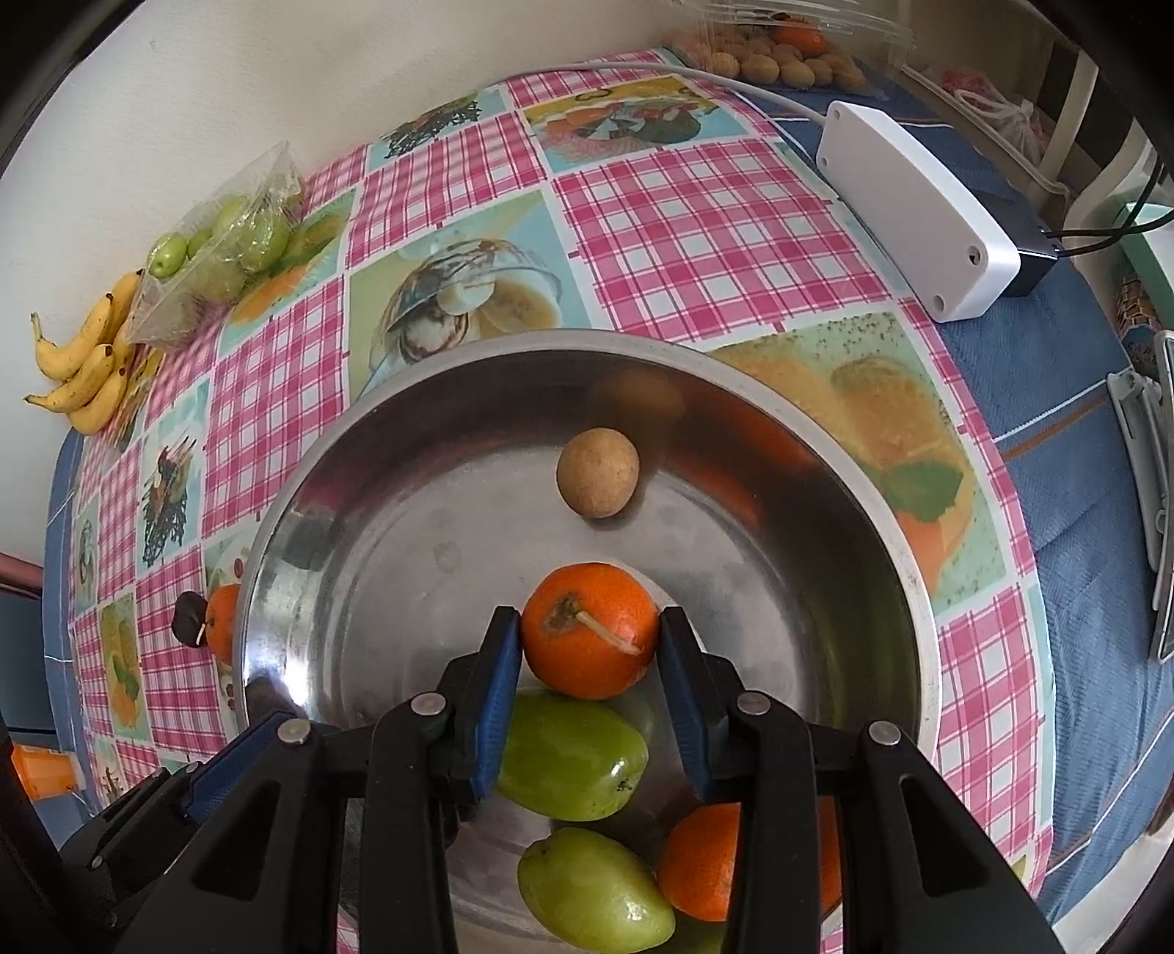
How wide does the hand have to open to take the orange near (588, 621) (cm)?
3.4 cm.
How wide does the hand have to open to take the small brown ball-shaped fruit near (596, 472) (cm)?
2.4 cm.
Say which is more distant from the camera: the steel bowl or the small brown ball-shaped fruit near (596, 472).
The steel bowl.
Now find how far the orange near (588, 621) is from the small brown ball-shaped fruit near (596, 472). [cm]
4.3 cm.
